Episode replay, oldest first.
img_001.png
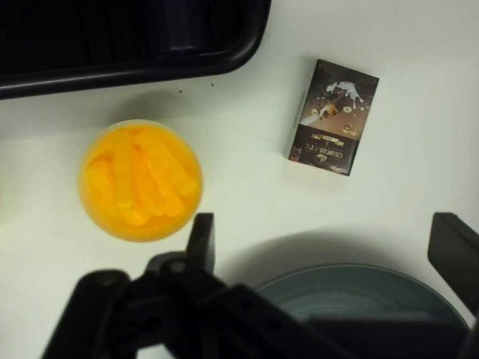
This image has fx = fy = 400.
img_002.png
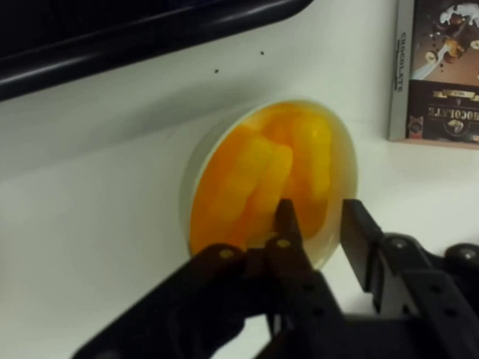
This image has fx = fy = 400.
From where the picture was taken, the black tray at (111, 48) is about 5.9 inches away.
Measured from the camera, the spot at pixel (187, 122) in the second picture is 7.4 inches away.
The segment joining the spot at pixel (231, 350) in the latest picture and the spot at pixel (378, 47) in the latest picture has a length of 6.7 inches.
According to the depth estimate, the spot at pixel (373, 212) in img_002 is 8.1 inches from the camera.
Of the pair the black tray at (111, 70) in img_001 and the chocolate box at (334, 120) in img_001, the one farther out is the chocolate box.
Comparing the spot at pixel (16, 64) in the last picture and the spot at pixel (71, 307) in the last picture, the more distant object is the spot at pixel (71, 307) in the last picture.
